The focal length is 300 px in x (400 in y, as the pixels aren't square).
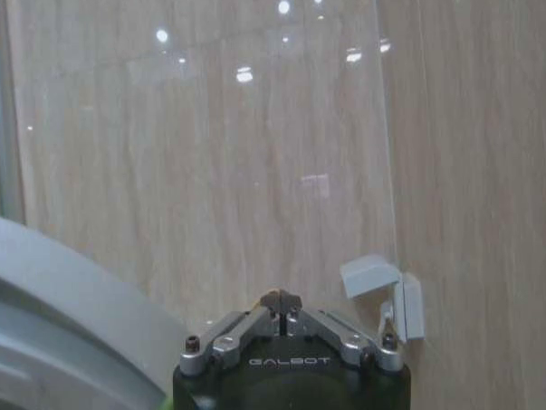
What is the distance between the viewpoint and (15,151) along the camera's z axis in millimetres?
842

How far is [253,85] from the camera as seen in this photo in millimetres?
761

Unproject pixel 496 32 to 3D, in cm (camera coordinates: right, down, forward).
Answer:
(24.4, -14.1, 32.1)

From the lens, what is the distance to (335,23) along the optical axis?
2.406 feet

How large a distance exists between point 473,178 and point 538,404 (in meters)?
0.20

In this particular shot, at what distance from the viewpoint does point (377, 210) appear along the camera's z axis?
69.9cm

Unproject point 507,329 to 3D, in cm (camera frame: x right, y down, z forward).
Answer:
(26.8, 10.7, 33.0)

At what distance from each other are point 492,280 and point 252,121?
1.863ft

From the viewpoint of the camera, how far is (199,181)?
77.5 centimetres

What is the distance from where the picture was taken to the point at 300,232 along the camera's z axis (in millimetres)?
730

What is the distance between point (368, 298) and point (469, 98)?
0.41m

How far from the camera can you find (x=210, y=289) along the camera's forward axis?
0.76 metres

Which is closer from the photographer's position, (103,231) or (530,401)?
(530,401)

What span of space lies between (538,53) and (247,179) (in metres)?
0.58

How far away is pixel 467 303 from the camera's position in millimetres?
408

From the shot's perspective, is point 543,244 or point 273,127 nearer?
point 543,244
